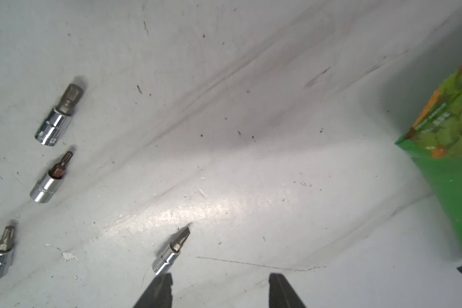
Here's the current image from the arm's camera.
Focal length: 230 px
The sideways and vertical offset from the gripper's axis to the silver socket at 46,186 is 11.1 cm to the left and 1.0 cm up.
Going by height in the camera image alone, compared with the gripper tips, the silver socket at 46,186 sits higher.
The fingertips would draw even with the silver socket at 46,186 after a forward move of 5.6 cm.
